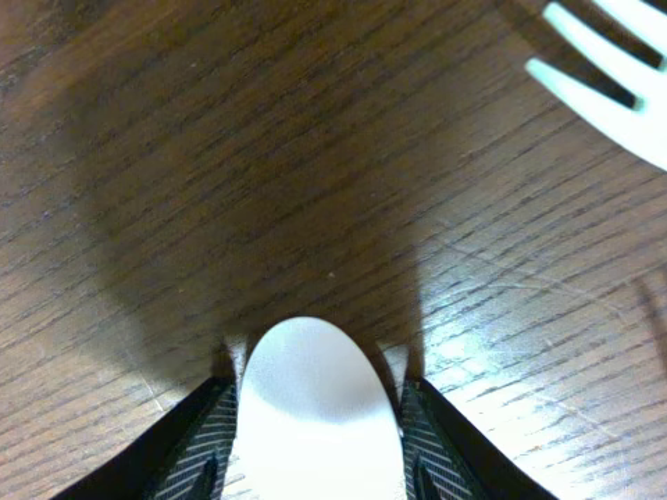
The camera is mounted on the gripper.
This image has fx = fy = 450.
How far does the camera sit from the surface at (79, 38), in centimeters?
6.6 cm
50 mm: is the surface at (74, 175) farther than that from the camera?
Yes
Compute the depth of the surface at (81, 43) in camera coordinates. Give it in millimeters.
67 mm
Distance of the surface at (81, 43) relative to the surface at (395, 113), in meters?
0.050 m
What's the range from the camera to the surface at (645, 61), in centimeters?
6.8 cm
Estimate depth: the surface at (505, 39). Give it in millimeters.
68 mm
